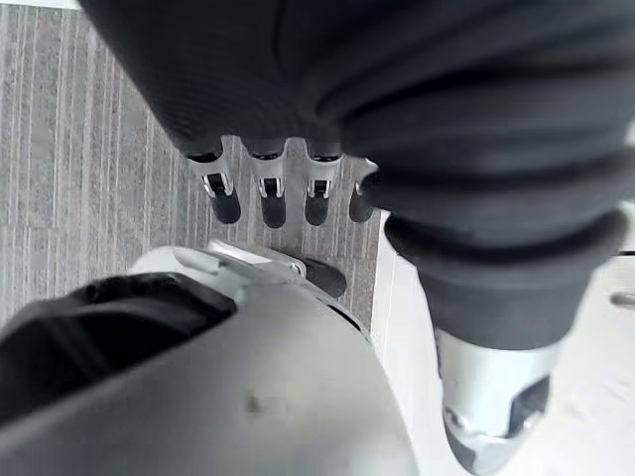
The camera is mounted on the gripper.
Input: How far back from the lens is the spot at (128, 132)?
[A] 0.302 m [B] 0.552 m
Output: [B] 0.552 m
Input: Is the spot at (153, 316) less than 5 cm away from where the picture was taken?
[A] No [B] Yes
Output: [A] No
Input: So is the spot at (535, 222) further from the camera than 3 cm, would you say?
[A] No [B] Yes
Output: [B] Yes
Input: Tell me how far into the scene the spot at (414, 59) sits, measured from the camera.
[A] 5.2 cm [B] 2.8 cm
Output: [A] 5.2 cm
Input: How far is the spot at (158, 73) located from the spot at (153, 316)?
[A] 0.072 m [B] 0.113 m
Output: [A] 0.072 m
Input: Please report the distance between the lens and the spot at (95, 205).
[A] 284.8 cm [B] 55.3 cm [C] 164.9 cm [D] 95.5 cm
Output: [B] 55.3 cm
